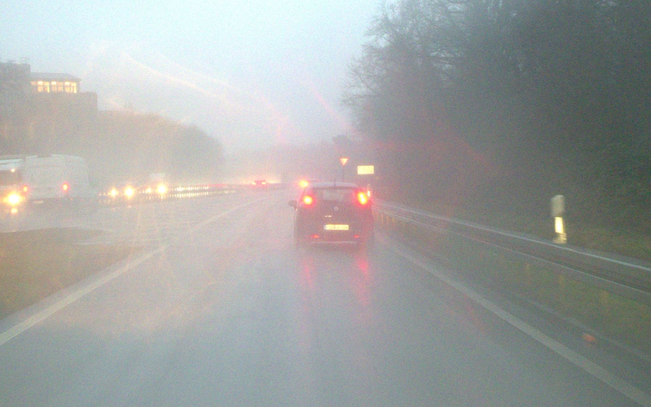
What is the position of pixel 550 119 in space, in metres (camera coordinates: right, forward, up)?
(2.53, 14.98, 0.94)

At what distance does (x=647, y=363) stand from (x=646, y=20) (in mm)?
27766

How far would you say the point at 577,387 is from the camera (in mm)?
15125

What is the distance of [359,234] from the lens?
88.6ft

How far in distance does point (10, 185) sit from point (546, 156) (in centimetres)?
598

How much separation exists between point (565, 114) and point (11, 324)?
6581 mm

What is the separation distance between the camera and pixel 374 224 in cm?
2712

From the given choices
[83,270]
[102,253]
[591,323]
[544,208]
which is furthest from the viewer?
[102,253]

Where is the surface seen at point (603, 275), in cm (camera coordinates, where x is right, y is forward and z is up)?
(311, 1494, -81)

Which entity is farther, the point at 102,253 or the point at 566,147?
the point at 102,253

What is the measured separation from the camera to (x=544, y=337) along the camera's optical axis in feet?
42.8

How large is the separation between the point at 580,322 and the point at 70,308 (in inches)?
228

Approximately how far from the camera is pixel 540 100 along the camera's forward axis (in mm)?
15009

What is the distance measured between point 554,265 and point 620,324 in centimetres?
216

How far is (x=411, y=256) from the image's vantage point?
26880mm

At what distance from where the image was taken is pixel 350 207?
2712 centimetres

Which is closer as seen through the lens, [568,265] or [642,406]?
[642,406]

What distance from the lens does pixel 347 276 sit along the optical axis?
27032mm

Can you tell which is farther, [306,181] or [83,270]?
[306,181]

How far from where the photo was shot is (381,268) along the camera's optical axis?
26986 mm

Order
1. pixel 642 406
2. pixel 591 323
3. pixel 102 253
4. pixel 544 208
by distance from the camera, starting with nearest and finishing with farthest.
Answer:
pixel 642 406 < pixel 591 323 < pixel 544 208 < pixel 102 253

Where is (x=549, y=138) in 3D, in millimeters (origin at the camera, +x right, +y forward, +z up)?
(2525, 14994, 729)

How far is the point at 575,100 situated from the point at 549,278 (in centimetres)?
202
